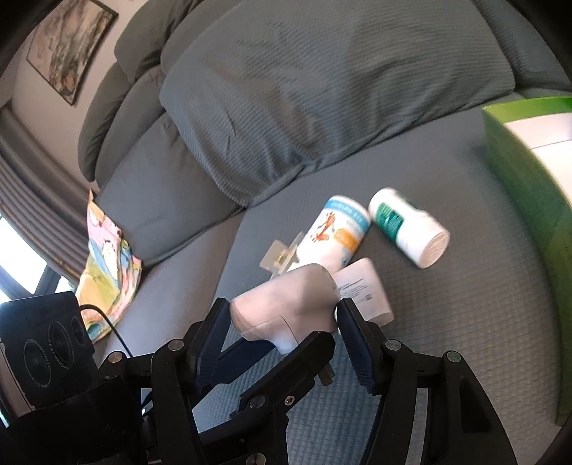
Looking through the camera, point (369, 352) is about seven centimetres away.
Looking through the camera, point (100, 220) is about fifty-nine centimetres away.
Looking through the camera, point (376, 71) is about twenty-two centimetres away.
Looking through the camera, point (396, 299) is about sixteen centimetres away.
